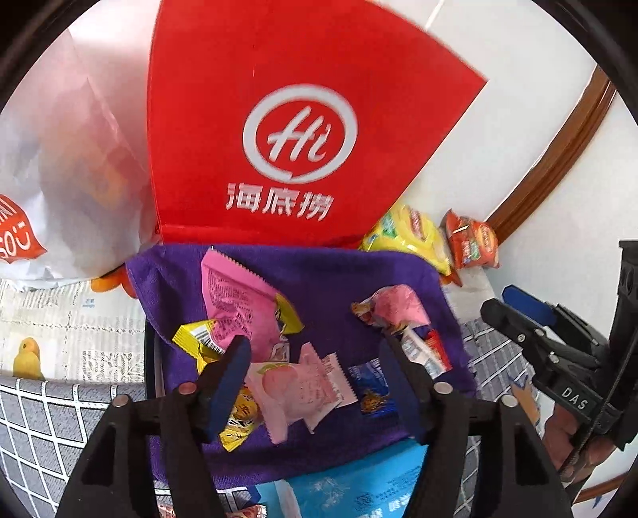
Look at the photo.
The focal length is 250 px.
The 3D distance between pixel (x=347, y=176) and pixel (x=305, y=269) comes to 11 centimeters.
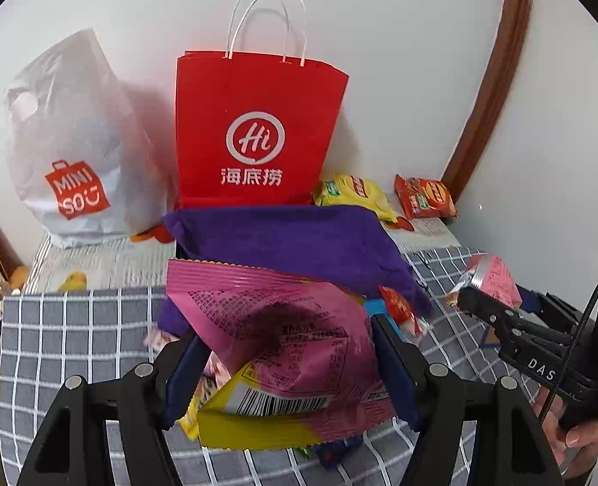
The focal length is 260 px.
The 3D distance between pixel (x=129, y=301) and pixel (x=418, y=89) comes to 67 centimeters.
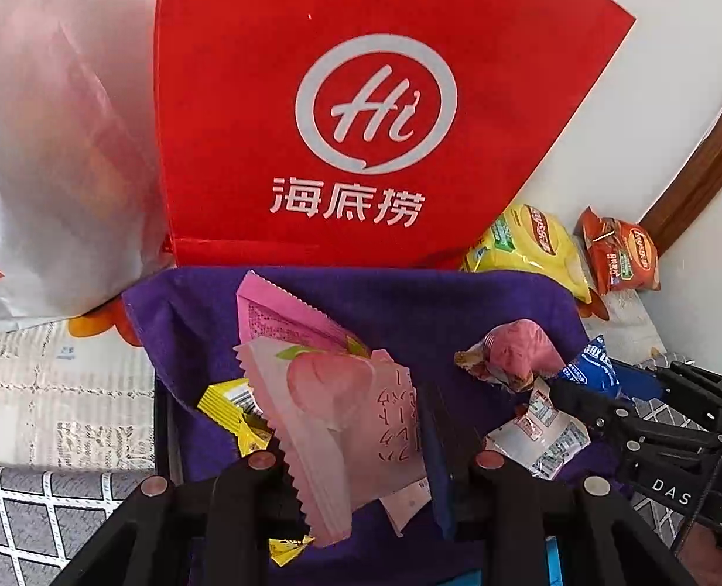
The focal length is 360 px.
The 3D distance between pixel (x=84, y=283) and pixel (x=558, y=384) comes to 30 centimeters.
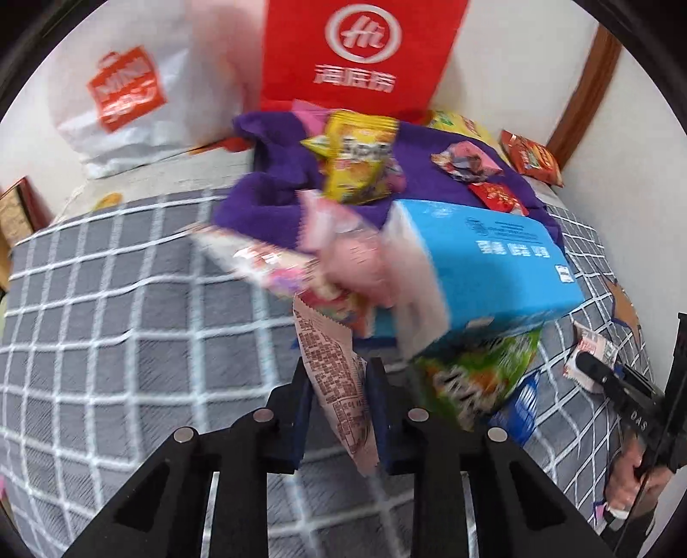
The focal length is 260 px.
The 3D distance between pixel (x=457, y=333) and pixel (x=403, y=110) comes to 32 centimeters.
